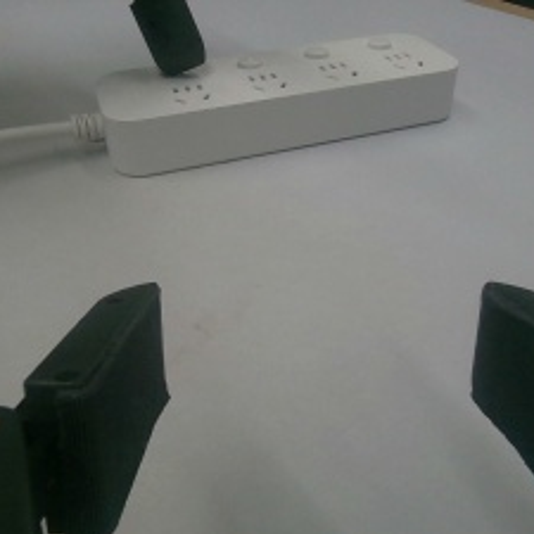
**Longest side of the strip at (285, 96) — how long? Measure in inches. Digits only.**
7.5

